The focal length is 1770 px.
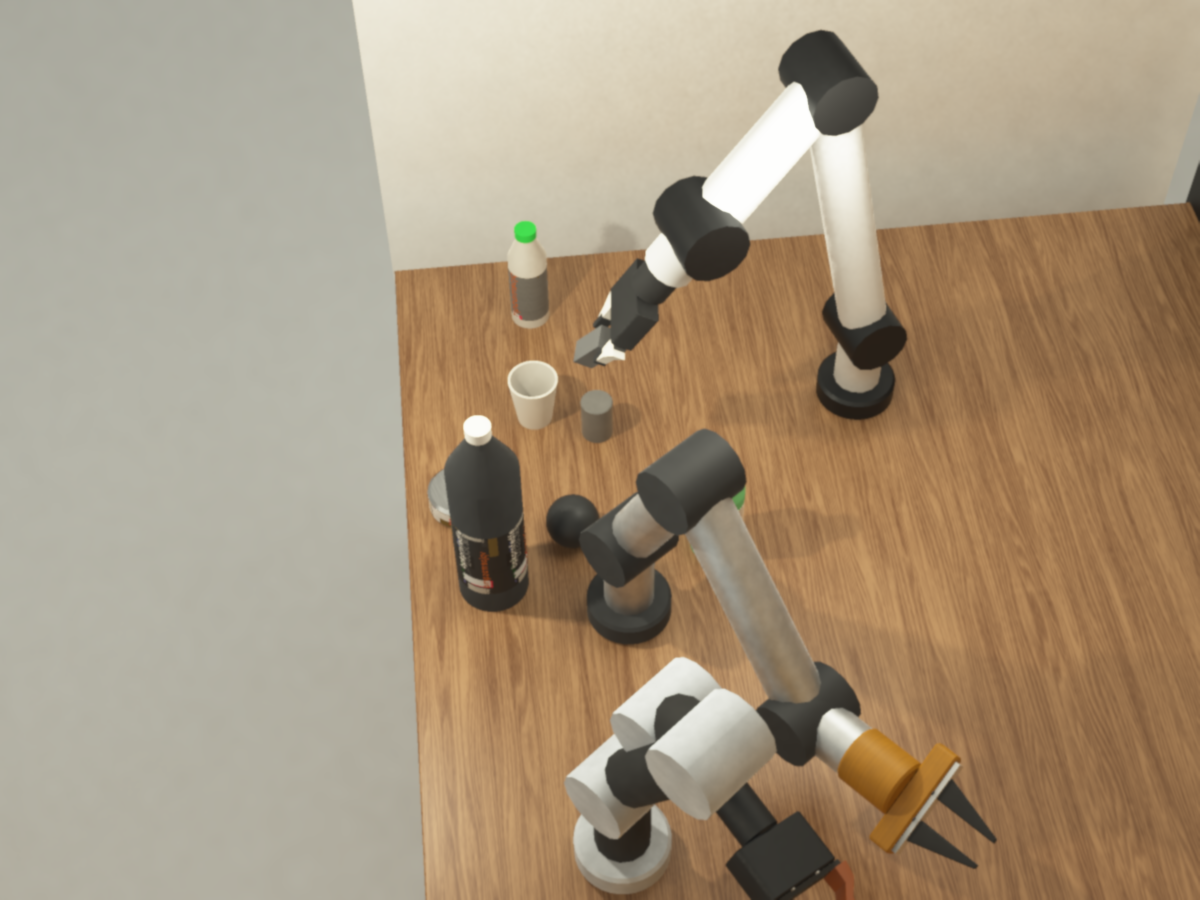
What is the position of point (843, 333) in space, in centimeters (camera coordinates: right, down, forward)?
(31.4, -15.0, 228.4)

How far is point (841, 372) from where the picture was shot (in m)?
2.355

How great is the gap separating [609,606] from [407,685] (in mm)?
1047

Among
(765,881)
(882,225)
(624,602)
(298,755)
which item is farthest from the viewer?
(298,755)

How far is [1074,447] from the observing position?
2.348m

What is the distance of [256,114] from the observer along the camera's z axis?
13.350 ft

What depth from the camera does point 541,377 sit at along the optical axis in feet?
7.770

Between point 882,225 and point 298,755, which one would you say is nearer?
point 882,225

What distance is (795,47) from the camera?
6.356 feet

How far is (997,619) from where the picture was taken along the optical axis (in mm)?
2182

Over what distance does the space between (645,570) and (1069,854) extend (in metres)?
0.575

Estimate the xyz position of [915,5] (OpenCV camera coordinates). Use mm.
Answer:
(433, -610, 2430)

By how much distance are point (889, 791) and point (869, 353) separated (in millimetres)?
648

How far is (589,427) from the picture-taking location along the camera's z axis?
234.0 cm

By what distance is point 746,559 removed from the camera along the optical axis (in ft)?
6.140

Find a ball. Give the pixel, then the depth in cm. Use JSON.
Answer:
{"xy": [570, 519], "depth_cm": 220.7}

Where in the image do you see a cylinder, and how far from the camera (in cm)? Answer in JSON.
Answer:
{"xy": [597, 416], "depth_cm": 231.8}

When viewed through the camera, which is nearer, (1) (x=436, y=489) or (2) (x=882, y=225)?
(1) (x=436, y=489)

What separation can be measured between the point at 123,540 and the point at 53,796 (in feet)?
1.744
